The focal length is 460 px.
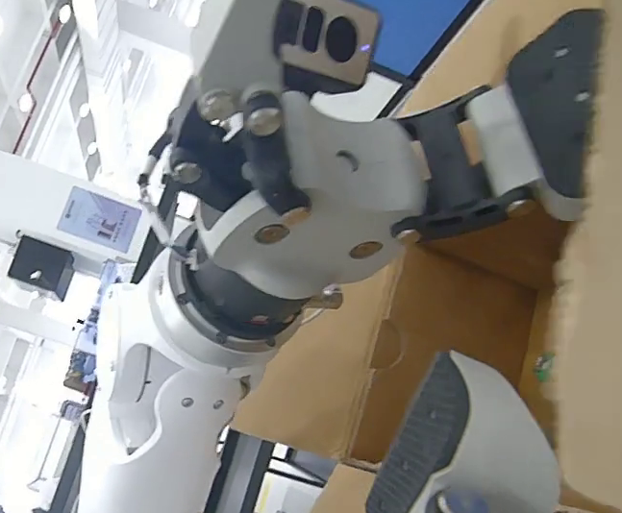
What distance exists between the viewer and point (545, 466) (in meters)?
0.08

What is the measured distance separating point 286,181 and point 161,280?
4.37 inches

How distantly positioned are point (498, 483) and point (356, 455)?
1.185ft

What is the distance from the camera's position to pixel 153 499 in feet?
0.79

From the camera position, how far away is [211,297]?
19.3 centimetres

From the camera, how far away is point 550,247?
45.0cm

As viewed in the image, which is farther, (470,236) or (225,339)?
(470,236)

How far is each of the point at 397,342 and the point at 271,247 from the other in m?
0.33

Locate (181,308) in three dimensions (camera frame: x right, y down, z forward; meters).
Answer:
(-0.058, 0.025, 0.202)

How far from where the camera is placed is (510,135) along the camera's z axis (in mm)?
170

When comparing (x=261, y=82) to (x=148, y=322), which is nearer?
(x=261, y=82)

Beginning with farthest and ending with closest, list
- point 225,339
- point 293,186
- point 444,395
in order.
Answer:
point 225,339 > point 293,186 > point 444,395

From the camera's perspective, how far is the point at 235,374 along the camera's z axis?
0.741 feet

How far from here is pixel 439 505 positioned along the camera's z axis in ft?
0.24

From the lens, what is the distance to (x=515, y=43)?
0.37 meters

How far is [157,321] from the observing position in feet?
0.71

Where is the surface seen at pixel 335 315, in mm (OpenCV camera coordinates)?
(22, 64, 478)

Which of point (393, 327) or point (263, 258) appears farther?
point (393, 327)

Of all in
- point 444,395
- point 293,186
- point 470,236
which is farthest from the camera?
point 470,236

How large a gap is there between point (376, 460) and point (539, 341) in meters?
0.20

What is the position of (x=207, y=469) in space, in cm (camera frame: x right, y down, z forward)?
(-5.9, 12.5, 25.0)

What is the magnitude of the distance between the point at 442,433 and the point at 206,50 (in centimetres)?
9.6

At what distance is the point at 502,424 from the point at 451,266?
43.1 cm
